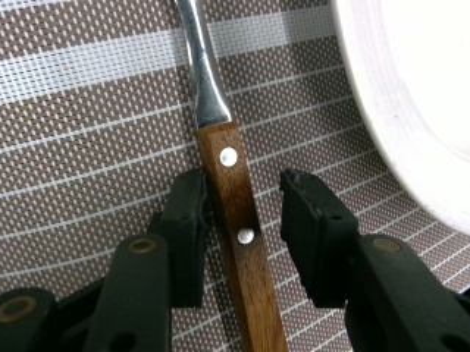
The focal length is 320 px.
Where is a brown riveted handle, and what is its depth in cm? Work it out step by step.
Pixel: (250, 282)
Edge pixels: (221, 243), (260, 235)
Span in pixels = sqrt((260 - 221)**2 + (243 - 235)**2) = 40 px
Actual span ~ 1.1 cm
Distance = focal length * actual span / span in pixels = 320 * 1.1 / 40 = 8.8 cm
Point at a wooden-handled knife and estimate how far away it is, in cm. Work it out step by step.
Pixel: (222, 153)
Edge pixels: (208, 180), (247, 171)
Span in pixels = sqrt((247 - 208)**2 + (180 - 171)**2) = 40 px
Actual span ~ 1.1 cm
Distance = focal length * actual span / span in pixels = 320 * 1.1 / 40 = 8.8 cm
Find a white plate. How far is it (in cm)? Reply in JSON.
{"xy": [436, 53], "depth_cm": 13.8}
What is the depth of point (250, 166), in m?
0.115
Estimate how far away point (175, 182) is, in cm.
9.3
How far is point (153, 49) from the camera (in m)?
0.096
